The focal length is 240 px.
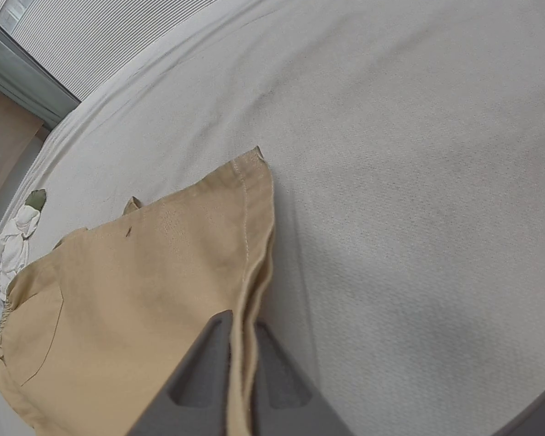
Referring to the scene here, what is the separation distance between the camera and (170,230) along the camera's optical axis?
157 millimetres

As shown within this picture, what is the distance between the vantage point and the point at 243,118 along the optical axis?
0.214 meters

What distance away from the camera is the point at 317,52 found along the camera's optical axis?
0.721ft

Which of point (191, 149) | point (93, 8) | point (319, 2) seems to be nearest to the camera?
point (191, 149)

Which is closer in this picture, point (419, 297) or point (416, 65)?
point (419, 297)

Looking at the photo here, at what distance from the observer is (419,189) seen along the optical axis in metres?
0.122

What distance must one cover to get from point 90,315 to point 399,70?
32.1 centimetres

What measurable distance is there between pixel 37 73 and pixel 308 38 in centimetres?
143.4

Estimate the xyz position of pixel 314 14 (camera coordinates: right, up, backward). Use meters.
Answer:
(0.071, 0.289, -0.271)

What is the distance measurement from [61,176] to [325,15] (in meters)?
0.655

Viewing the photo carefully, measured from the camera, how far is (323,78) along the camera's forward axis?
196 millimetres

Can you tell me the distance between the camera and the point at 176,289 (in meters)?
0.132

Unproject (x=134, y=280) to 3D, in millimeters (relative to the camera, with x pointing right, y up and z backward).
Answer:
(-97, -47, -150)

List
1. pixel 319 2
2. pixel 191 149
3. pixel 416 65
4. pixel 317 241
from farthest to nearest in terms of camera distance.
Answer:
pixel 319 2, pixel 191 149, pixel 416 65, pixel 317 241

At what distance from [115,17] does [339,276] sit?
1351 millimetres

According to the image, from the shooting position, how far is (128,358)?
12.1 cm

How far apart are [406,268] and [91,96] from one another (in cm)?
136.8

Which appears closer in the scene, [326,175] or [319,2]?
[326,175]

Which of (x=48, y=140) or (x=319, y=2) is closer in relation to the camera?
(x=319, y=2)

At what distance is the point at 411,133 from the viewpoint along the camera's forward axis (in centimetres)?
13.7

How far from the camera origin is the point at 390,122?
147 mm

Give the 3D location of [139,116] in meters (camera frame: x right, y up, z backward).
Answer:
(-0.235, 0.180, -0.356)

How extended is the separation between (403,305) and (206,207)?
0.409 feet
